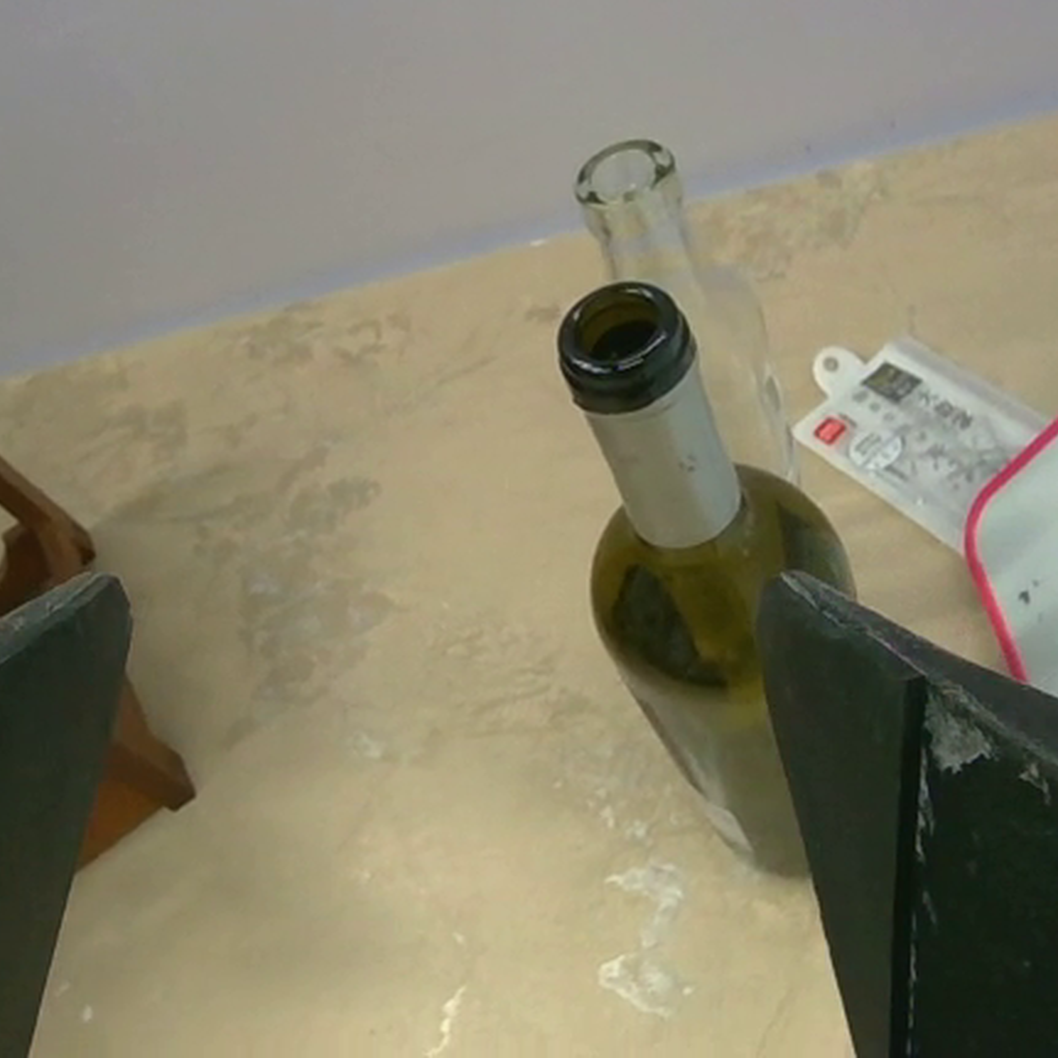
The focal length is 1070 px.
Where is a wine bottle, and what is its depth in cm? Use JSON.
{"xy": [718, 529], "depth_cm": 26.6}
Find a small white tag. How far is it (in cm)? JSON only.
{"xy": [919, 430], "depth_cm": 51.2}
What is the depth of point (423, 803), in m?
0.505
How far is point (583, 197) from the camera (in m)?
0.310
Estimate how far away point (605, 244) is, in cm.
31.8
